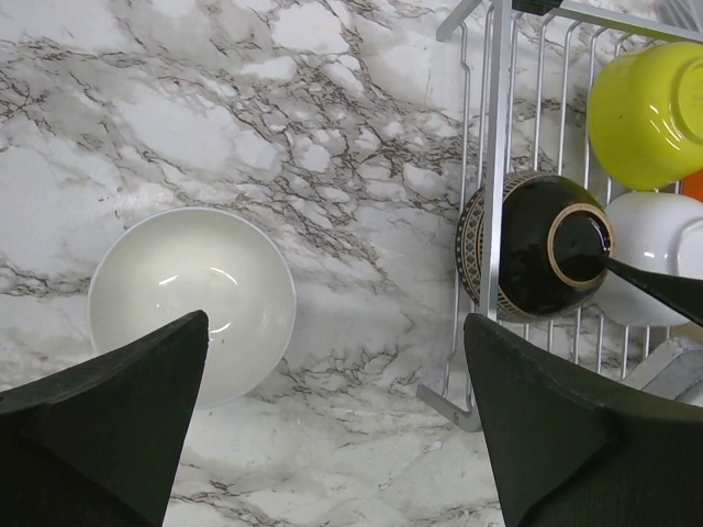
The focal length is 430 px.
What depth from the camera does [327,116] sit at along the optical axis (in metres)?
0.333

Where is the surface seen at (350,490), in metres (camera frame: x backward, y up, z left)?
(-0.345, -0.179, 0.003)

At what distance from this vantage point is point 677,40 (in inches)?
12.91

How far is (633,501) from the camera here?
63 mm

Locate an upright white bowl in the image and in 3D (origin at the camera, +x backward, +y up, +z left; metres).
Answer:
(191,295), at (-0.312, -0.020, 0.119)

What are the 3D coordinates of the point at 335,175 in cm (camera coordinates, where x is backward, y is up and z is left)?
(-33.6, 7.3, 1.5)

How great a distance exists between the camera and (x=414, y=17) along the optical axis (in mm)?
348

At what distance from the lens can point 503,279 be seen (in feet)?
0.897

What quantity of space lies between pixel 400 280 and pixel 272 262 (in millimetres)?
108

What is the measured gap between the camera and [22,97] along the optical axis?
0.283 meters

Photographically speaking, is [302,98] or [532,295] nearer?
[532,295]

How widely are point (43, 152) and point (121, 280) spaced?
0.103 m

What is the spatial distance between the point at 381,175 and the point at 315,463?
235 millimetres

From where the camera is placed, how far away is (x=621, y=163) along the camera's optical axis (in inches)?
12.89

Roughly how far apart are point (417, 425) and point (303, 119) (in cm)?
26.3

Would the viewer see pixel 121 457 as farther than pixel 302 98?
No

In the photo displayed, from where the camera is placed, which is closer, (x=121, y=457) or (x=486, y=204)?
(x=121, y=457)

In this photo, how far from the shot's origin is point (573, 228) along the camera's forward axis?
0.876 feet
